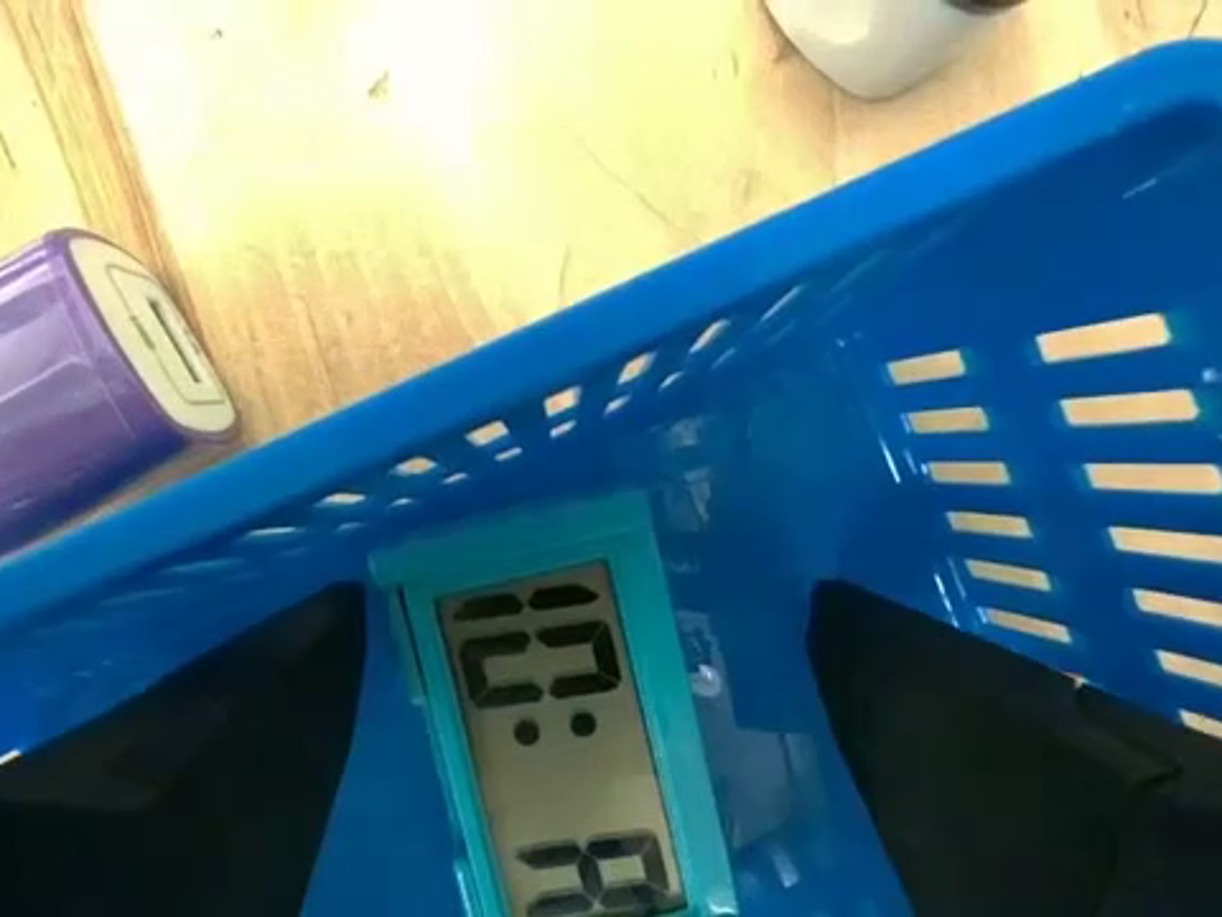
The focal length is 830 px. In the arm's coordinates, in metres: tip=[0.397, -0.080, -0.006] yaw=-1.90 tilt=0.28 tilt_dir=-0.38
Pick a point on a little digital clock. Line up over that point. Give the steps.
Little digital clock: at (551, 727)
Where the gripper would land: (595, 609)
Offset right in the image ≈ -0.006 m
Offset up in the image ≈ -0.010 m
Image right, in the arm's axes = (cos(yaw), sin(yaw)) = (cos(-1.90), sin(-1.90)) = (-0.323, -0.946)
Image up, in the arm's axes = (-sin(yaw), cos(yaw)) = (0.946, -0.323)
Move = offset right × image right + offset up × image up = -0.006 × (-0.323, -0.946) + (-0.010) × (0.946, -0.323) = (-0.008, 0.009) m
Goal = tip + move = (0.397, -0.080) + (-0.008, 0.009) = (0.389, -0.071) m
Distance to move = √((-0.008)² + 0.009²) = 0.012 m
Lined up already (within 0.02 m)? 0.012 < 0.02, so yes
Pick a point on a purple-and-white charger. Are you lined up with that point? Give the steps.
Purple-and-white charger: at (19, 396)
Where the gripper would land: (595, 609)
Offset right in the image ≈ -0.061 m
Offset up in the image ≈ 0.029 m
Image right, in the arm's axes = (cos(yaw), sin(yaw)) = (cos(-1.90), sin(-1.90)) = (-0.323, -0.946)
Image up, in the arm's axes = (-sin(yaw), cos(yaw)) = (0.946, -0.323)
Move = offset right × image right + offset up × image up = -0.061 × (-0.323, -0.946) + 0.029 × (0.946, -0.323) = (0.047, 0.048) m
Goal = tip + move = (0.397, -0.080) + (0.047, 0.048) = (0.444, -0.032) m
Distance to move = √(0.047² + 0.048²) = 0.067 m
Lined up (within 0.02 m)? 0.067 ≥ 0.02, so no
